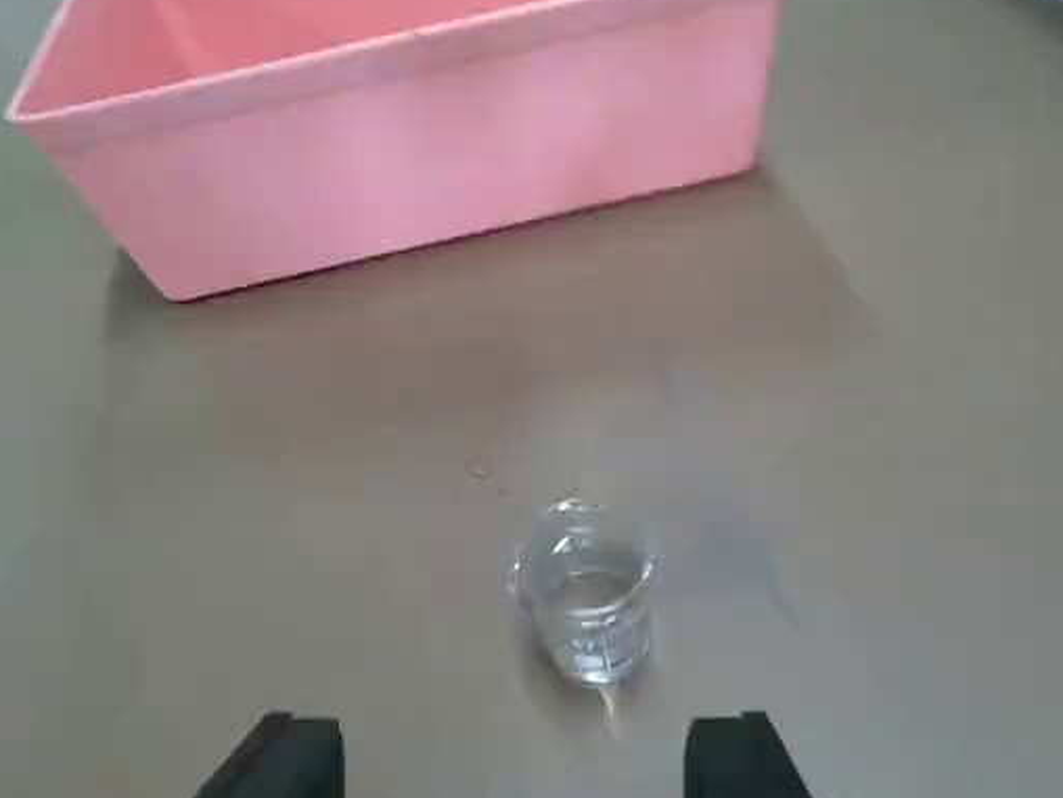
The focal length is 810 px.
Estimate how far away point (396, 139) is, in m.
0.344
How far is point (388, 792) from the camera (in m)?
0.239
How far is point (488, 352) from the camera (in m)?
0.347
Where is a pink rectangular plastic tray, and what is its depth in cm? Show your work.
Pixel: (256, 124)
Edges: (28, 134), (758, 134)
Size in the image = 758 − 28 = 730 px
Real size ≈ 30.8 cm
Distance = focal length × real size / size in the image = 810 × 30.8 / 730 = 34.2 cm
